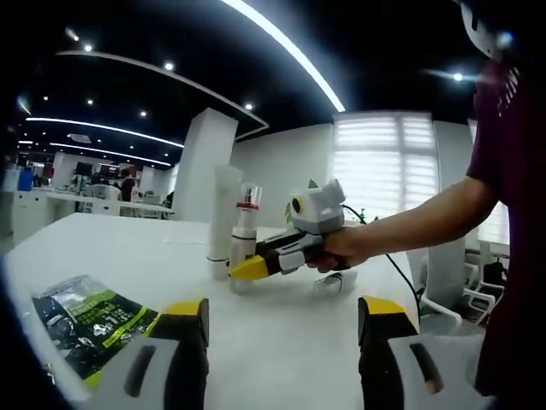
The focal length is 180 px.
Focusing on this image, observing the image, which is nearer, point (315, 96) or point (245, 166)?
point (315, 96)

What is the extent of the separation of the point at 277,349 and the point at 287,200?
116.18 inches

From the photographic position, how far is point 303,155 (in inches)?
116.36

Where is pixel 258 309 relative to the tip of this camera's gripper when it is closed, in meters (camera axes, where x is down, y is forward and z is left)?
(0.062, 0.071, 0.024)

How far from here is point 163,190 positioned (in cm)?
500.4

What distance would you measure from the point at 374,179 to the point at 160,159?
234.08 inches

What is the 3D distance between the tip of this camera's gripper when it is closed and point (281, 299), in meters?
0.129

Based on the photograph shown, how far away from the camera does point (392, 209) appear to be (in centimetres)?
212.1

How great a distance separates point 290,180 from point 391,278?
279.6 centimetres

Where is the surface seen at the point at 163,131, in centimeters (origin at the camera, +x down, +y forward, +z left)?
(-219.0, 360.8, 305.5)

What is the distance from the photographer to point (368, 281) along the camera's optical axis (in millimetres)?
342

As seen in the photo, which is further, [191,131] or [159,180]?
[159,180]

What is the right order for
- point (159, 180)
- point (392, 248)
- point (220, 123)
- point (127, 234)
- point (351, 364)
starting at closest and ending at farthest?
point (351, 364), point (392, 248), point (127, 234), point (220, 123), point (159, 180)

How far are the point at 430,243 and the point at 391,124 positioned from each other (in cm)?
281.2

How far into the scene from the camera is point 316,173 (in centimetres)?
278.7

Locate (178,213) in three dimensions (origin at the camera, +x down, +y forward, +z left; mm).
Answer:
(-49, 2698, 1711)

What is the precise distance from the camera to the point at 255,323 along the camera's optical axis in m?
0.164

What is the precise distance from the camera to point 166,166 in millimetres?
4961

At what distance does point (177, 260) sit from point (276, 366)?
284 millimetres

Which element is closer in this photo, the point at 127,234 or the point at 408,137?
the point at 127,234

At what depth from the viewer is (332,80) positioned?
1948mm

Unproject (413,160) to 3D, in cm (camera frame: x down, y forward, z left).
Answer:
(-78.7, 195.0, -187.3)

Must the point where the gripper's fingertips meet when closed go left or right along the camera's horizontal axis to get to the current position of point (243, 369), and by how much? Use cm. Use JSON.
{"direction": "left", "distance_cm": 2.4}

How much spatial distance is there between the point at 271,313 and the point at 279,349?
6.7 centimetres

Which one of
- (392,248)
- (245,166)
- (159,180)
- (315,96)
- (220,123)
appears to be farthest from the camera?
(159,180)

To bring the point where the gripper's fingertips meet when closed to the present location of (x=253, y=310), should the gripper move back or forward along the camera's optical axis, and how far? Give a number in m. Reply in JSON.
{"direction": "forward", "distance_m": 0.067}

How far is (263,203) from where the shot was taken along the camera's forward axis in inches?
131.59
